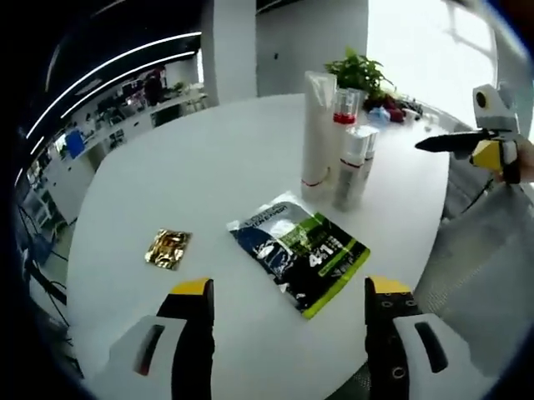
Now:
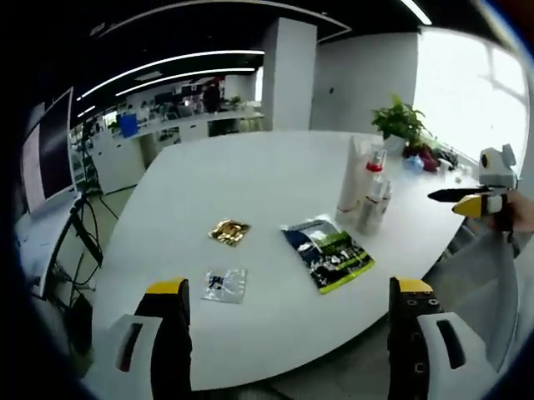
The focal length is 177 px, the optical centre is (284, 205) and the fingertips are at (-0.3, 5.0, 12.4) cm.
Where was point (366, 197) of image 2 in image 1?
[342, 160]
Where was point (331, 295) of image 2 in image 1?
[318, 316]
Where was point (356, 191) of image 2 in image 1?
[325, 154]
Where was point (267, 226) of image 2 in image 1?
[212, 229]
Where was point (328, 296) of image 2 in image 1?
[313, 319]
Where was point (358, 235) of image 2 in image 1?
[337, 213]
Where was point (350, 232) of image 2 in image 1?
[326, 211]
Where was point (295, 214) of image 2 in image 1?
[247, 204]
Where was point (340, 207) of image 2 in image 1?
[306, 180]
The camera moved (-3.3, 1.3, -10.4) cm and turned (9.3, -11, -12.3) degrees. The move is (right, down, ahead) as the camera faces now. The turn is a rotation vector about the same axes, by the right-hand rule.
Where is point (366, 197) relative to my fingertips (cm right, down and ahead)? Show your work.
In image 1: (342, 160)
Lens distortion: too large to triangulate
Depth by eye ≈ 30.2 cm
Right of the camera ≈ 15.1 cm
Down from the camera ≈ -1.6 cm
From the fingertips = (right, down, depth) − fingertips = (15.1, -1.6, 30.2) − (-0.3, 5.0, 12.4) = (15.4, -6.6, 17.8) cm
Between the fingers? no
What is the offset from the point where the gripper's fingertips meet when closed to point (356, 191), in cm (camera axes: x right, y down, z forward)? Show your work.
In image 1: (325, 154)
Lens distortion: too large to triangulate
Depth by eye ≈ 32.5 cm
Right of the camera ≈ 14.0 cm
Down from the camera ≈ -2.8 cm
From the fingertips = (right, down, depth) − fingertips = (14.0, -2.8, 32.5) − (-0.3, 5.0, 12.4) = (14.3, -7.8, 20.1) cm
Between the fingers? no
